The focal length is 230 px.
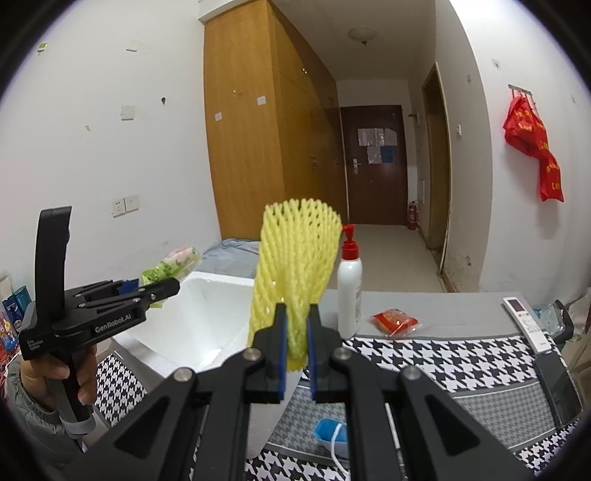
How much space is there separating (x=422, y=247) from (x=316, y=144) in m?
1.81

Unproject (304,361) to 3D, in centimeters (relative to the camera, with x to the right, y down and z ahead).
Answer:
(0.4, 5.8, 11.0)

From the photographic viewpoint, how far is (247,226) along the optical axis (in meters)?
1.60

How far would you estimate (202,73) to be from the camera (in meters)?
1.23

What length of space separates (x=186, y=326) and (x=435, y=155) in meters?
2.76

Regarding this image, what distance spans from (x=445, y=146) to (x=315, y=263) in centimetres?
272.5

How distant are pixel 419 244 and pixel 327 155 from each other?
5.443ft

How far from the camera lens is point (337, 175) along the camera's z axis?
299.4 cm

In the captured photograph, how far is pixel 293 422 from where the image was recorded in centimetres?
23.5

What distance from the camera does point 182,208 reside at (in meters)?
1.32

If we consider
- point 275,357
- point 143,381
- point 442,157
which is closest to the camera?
point 275,357

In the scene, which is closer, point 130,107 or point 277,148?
point 130,107

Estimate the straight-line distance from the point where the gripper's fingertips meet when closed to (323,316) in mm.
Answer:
344

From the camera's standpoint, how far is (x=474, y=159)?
1.02 meters

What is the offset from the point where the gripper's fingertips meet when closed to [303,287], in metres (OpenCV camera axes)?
(0.003, -0.018, -0.012)

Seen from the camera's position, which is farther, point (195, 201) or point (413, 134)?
point (413, 134)

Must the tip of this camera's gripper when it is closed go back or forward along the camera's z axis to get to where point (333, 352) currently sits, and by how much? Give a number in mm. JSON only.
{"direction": "back", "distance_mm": 51}

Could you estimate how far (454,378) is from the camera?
0.24 metres

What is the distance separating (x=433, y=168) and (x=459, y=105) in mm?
1165

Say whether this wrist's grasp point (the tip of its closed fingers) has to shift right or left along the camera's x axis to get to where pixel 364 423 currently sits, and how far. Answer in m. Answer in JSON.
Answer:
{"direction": "right", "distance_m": 0.017}

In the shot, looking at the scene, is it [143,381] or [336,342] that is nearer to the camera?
[336,342]

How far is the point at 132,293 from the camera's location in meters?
0.16

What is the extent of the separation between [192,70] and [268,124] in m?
0.80

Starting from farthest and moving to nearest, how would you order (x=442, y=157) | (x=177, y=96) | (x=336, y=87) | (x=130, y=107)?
(x=336, y=87) > (x=442, y=157) > (x=177, y=96) > (x=130, y=107)

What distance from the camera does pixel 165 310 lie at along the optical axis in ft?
0.87

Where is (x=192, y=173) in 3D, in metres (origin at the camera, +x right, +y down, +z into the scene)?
(-0.706, -0.535, 1.372)

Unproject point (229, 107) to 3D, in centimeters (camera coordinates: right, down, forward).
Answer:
(-46.7, -100.8, 129.6)
